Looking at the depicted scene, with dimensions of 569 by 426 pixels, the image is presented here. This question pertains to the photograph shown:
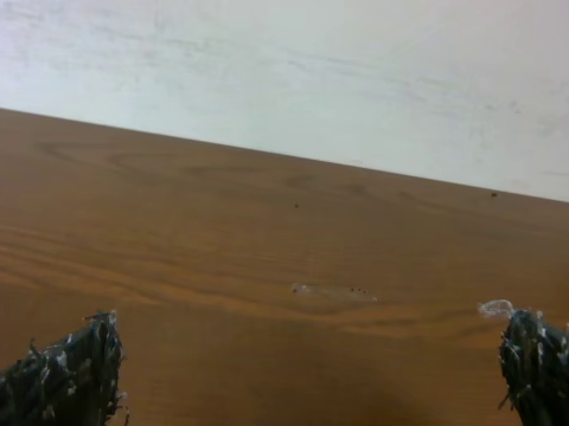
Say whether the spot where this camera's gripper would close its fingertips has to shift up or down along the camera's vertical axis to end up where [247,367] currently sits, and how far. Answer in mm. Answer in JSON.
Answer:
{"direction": "down", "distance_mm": 78}

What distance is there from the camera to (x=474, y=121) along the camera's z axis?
0.565 meters

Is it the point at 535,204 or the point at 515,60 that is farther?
the point at 535,204

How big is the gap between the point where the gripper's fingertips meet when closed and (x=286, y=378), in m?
0.202

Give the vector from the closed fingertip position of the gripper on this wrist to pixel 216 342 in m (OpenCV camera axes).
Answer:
(-0.056, 0.065, 0.202)

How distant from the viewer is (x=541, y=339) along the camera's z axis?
0.251ft

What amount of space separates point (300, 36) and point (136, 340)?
16.88 inches

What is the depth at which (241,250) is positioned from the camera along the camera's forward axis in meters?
0.397

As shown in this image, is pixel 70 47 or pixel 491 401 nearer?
pixel 491 401

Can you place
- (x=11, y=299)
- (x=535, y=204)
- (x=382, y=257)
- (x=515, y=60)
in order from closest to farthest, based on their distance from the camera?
(x=11, y=299) → (x=382, y=257) → (x=515, y=60) → (x=535, y=204)

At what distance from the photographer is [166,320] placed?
308mm

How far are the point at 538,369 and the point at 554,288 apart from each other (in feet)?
1.422

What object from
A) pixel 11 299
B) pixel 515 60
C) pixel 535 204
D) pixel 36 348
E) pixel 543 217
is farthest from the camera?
pixel 535 204

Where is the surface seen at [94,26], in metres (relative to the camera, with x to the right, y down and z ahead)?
(-0.259, -0.255, 0.533)

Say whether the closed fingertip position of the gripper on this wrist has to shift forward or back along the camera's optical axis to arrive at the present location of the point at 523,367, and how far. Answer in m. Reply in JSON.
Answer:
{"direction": "back", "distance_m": 0.018}

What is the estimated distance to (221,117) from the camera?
1.929ft

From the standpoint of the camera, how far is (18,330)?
0.282m

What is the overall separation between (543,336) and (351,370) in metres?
0.234

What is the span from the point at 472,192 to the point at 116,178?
0.525 metres

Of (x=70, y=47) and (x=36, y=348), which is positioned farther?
(x=70, y=47)

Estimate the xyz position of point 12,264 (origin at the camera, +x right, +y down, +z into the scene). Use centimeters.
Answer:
(-23.0, 4.4, 33.5)

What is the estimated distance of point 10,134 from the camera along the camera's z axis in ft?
1.762

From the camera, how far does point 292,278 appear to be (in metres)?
0.372

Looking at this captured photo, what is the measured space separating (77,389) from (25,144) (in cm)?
54.1

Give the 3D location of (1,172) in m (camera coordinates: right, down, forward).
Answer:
(-0.324, -0.047, 0.454)

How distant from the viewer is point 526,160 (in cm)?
59.0

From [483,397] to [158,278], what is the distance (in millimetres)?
282
